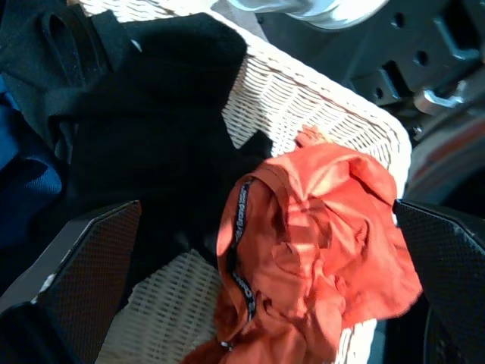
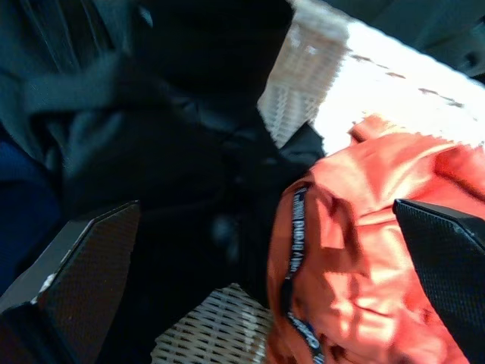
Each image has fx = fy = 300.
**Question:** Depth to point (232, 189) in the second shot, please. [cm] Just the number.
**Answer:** 19.9

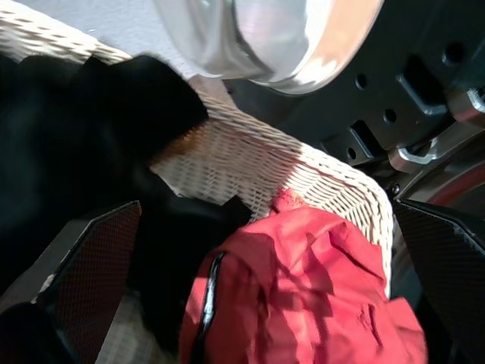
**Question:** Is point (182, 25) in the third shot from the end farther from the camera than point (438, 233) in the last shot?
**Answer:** yes

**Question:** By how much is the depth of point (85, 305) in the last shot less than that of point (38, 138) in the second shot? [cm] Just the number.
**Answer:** 9.6

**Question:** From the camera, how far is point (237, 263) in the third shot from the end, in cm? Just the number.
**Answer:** 26.0

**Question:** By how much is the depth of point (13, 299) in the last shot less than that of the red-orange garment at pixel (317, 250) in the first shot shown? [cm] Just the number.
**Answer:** 20.0

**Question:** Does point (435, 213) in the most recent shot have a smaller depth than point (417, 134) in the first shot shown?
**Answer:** yes

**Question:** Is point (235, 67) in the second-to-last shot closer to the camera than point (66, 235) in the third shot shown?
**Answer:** no

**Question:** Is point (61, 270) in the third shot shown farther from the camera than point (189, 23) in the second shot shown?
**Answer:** no

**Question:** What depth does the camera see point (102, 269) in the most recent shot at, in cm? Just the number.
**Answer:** 7.6

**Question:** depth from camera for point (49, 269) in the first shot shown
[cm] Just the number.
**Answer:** 6.4

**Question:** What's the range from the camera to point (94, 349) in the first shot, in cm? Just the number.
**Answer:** 7.5

